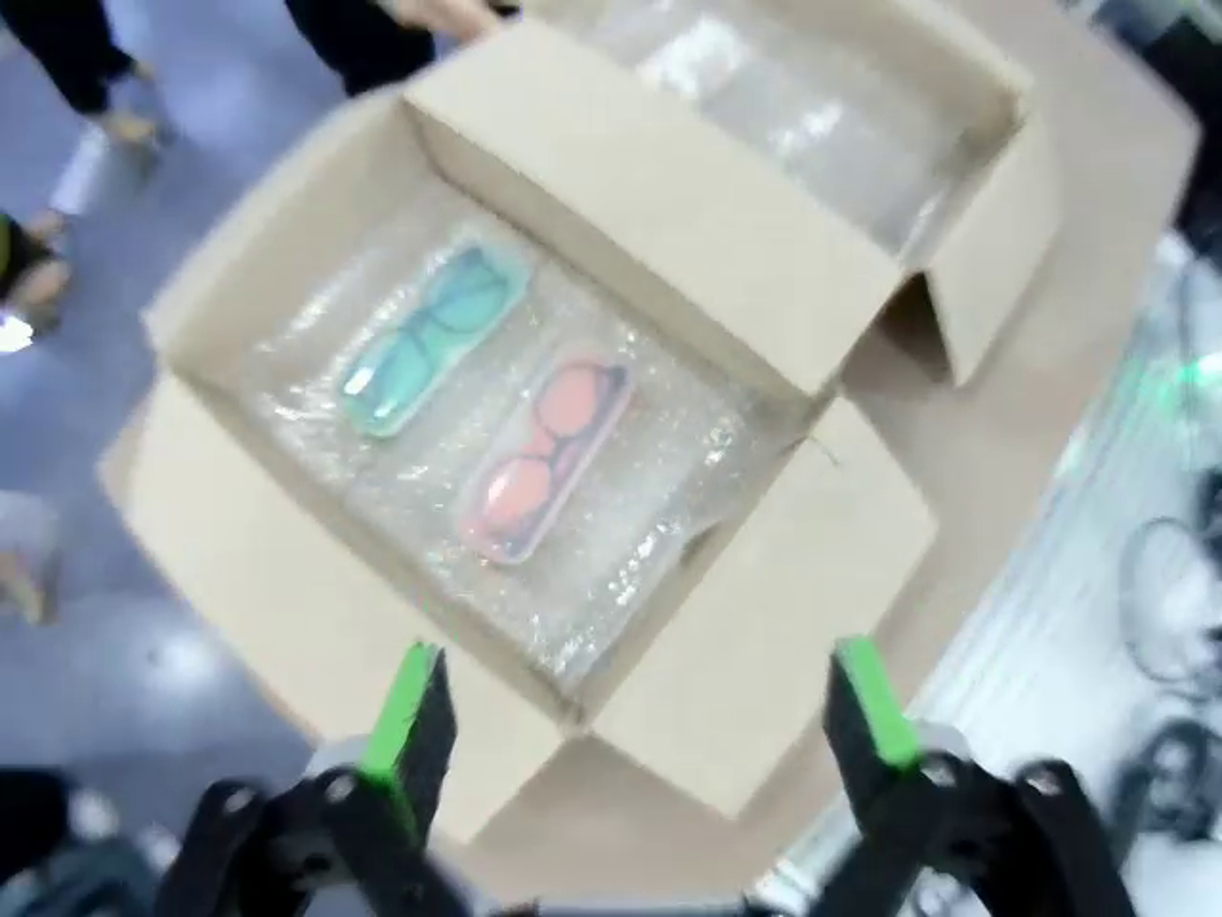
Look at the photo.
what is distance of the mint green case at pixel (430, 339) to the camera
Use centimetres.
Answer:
About 46.7 centimetres.
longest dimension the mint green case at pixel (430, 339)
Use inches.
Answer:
About 6.4 inches.
